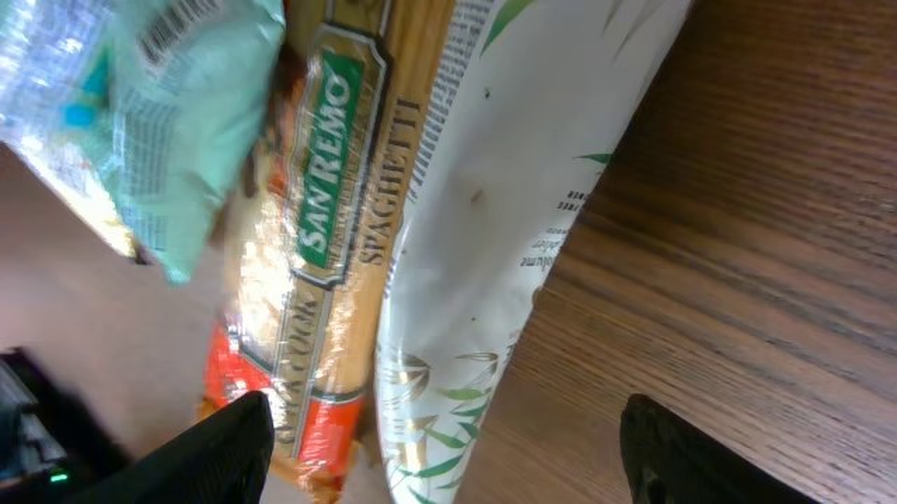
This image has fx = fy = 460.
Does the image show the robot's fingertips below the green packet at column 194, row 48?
yes
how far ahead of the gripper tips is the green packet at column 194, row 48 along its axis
about 0.059 m
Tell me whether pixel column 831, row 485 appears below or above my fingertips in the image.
below
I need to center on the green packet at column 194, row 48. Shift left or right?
left
